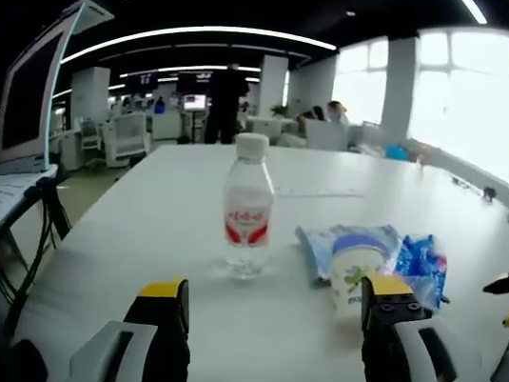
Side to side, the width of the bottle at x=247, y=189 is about 4.9 cm.
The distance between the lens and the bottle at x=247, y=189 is 19.6 cm.
